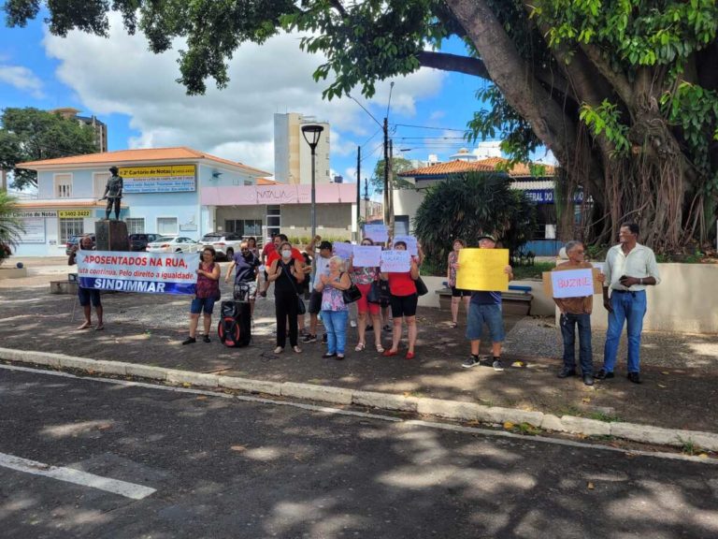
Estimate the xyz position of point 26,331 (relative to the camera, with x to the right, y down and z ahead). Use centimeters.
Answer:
(-620, 116, 1001)

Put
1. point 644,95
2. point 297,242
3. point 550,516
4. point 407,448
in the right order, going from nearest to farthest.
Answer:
point 550,516, point 407,448, point 644,95, point 297,242

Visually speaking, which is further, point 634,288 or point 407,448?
point 634,288

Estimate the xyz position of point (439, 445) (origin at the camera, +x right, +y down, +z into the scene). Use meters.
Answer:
(0.71, 1.55, 4.70)

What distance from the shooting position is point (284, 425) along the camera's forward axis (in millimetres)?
5246

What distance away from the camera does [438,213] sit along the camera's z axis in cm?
1466

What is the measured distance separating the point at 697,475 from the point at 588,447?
843 millimetres

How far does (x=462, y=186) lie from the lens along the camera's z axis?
1463 cm

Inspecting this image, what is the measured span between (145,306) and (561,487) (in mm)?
11338

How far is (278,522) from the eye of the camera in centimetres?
334

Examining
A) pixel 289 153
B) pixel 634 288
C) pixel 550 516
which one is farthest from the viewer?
pixel 289 153

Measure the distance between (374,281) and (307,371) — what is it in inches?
74.8

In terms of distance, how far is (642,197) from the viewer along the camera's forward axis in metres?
9.70

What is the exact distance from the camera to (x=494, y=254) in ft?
22.2

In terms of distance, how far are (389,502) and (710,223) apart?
917 cm

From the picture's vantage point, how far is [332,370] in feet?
23.1

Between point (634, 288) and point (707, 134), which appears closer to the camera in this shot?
point (634, 288)

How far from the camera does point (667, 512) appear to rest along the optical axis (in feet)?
11.6

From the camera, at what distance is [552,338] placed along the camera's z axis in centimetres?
884

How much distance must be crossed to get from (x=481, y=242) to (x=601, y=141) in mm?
4409

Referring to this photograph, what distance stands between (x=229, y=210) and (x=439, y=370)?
36263 millimetres

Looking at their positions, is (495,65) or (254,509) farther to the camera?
(495,65)

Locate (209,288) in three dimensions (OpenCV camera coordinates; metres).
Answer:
(-2.38, 0.31, 8.55)
